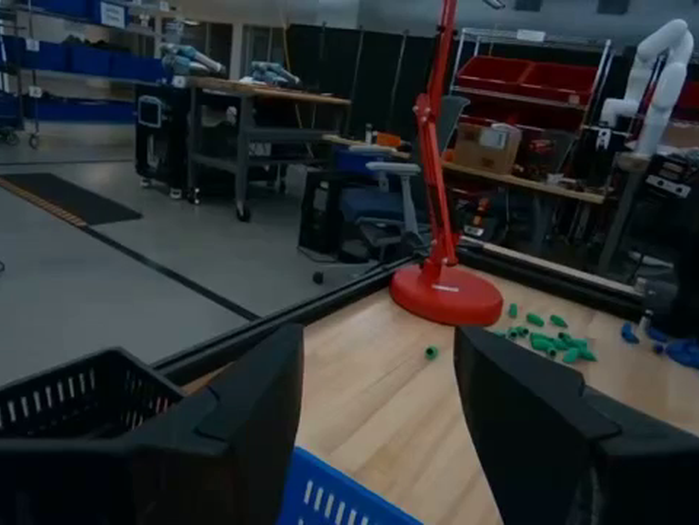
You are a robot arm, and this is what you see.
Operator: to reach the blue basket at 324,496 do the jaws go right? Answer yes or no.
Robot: no
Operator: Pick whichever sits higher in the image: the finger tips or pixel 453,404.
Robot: The finger tips.
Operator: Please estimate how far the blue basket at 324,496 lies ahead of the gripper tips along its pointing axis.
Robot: About 89 mm.
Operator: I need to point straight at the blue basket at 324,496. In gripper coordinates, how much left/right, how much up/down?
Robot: Left by 21 mm, down by 136 mm.
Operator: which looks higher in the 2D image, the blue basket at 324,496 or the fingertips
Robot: The fingertips.
